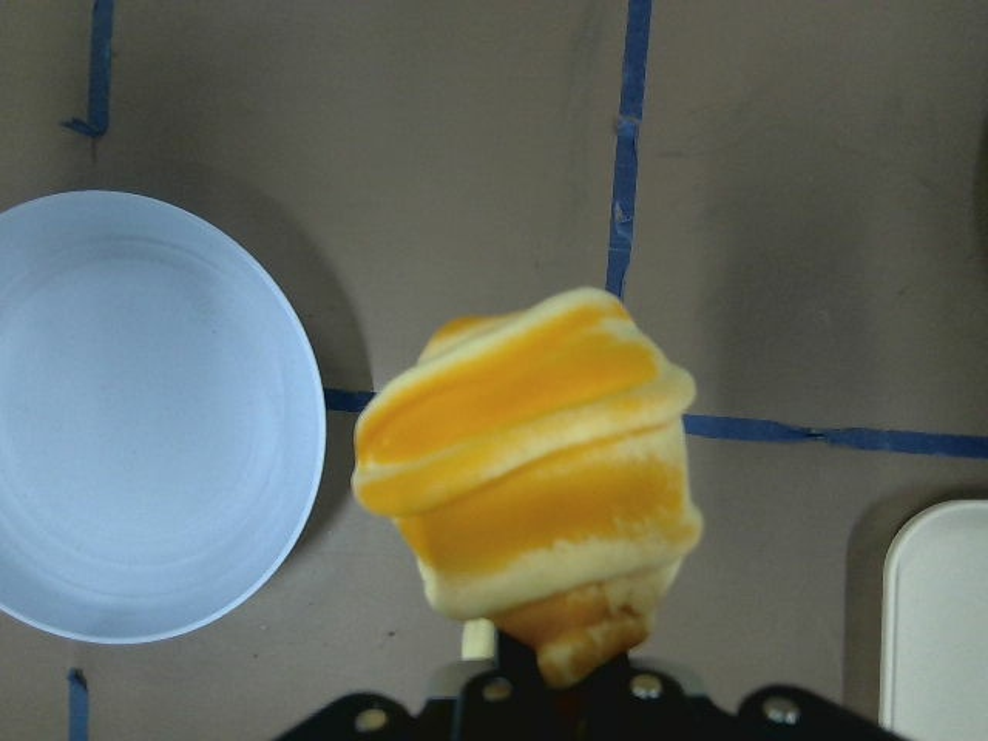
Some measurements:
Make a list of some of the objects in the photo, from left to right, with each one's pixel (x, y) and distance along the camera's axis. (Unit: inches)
- blue tape strip: [79, 706], 13.8 in
- blue tape strip: [96, 124], 12.9 in
- white round plate: [162, 414], 13.2 in
- blue tape strip: [338, 400], 13.1 in
- blue tape strip: [619, 246], 12.5 in
- white plastic tray: [934, 663], 12.6 in

